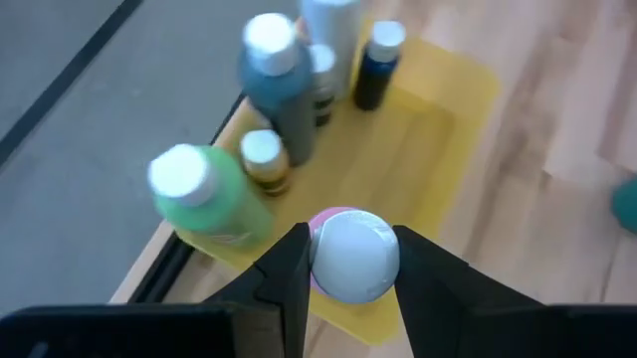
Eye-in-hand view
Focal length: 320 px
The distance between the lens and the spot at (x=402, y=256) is 0.090 meters.
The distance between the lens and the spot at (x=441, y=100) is 0.350 meters.
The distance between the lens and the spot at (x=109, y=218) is 1.141 meters.
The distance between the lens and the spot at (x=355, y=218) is 0.090 meters.
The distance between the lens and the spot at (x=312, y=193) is 0.318 meters.
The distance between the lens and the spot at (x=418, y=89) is 0.353 meters.
